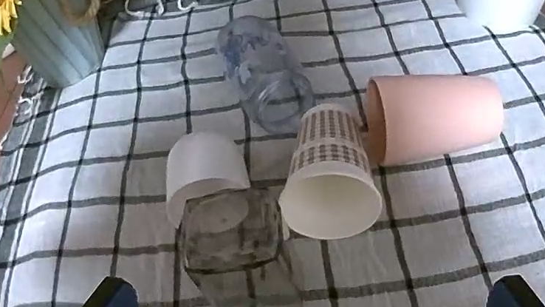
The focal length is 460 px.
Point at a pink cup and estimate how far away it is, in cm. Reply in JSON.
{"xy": [435, 117], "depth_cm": 34.6}
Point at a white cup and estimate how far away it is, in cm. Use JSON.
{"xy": [202, 173], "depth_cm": 32.5}
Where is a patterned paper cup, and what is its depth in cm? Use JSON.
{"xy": [331, 173], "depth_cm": 30.5}
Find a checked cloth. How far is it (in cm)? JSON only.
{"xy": [453, 282], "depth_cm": 31.4}
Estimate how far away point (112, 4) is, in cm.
59.3
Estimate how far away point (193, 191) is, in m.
0.32
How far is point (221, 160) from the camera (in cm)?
34.0
